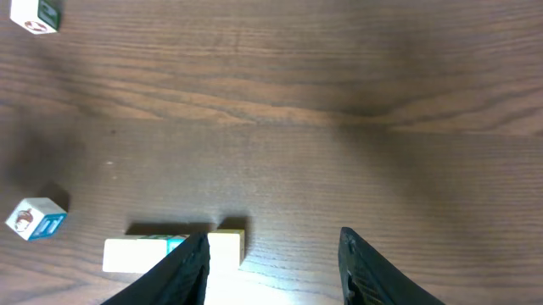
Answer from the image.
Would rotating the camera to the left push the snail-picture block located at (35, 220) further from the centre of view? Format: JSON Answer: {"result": "no"}
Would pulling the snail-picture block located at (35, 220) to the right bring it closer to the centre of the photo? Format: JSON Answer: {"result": "yes"}
